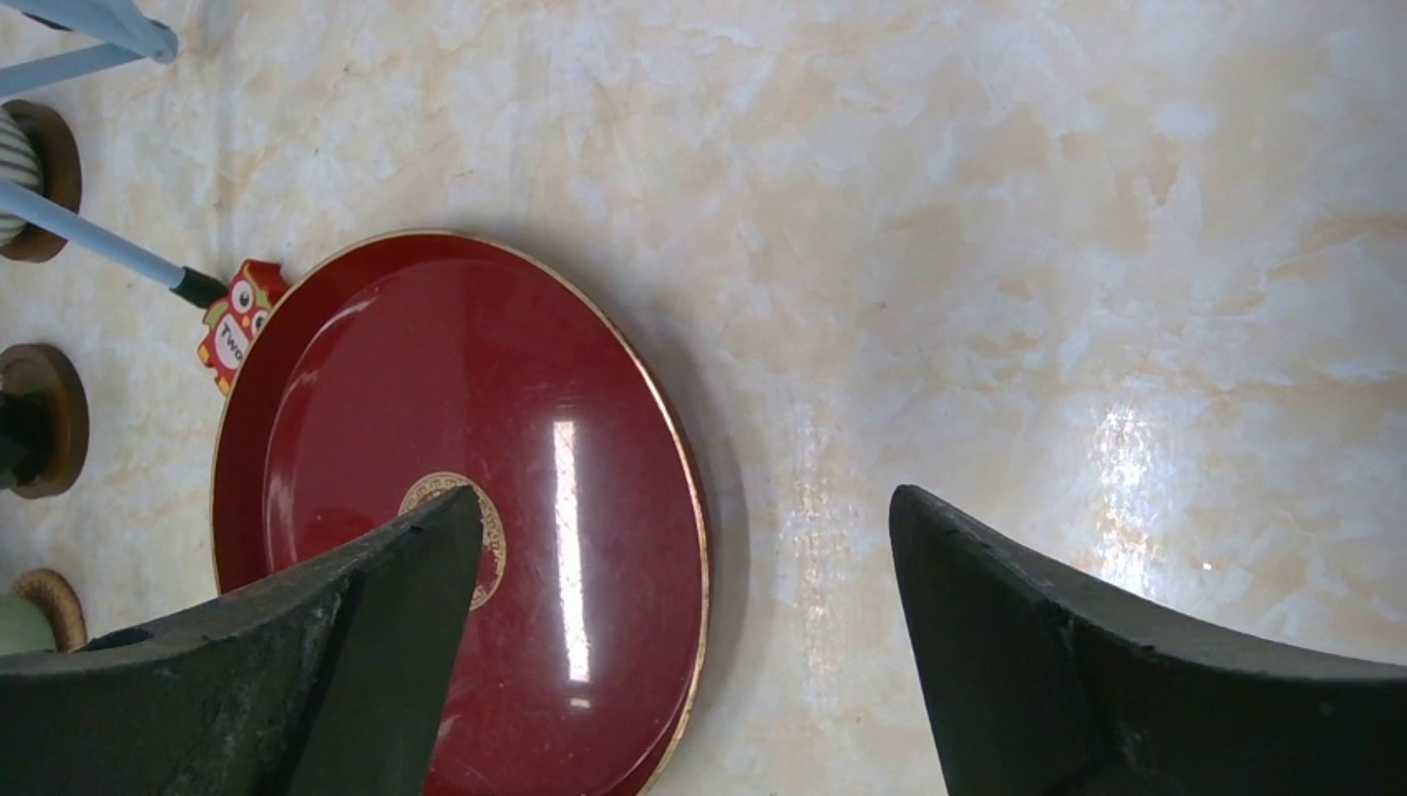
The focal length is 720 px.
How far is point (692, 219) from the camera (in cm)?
30.4
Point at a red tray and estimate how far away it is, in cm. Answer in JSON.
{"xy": [442, 373], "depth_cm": 35.7}
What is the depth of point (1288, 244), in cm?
22.4
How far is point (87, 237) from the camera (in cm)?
36.0
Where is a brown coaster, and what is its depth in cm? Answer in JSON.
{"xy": [42, 584], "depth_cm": 50.8}
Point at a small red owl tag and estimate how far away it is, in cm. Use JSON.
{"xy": [236, 315], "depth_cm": 39.4}
